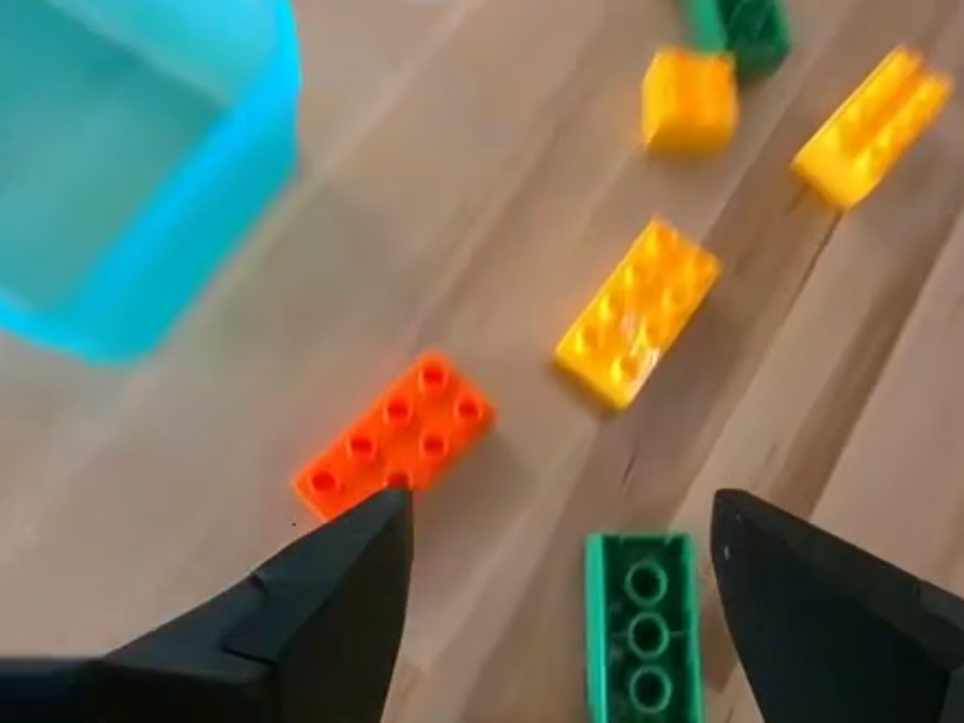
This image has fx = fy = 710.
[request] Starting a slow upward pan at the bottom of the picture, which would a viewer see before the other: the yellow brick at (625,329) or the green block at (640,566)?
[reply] The green block
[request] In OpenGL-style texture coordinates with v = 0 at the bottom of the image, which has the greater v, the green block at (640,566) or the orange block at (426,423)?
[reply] The orange block
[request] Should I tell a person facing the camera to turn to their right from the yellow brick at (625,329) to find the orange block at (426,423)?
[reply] Yes
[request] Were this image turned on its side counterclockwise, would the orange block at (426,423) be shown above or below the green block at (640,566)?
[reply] Below
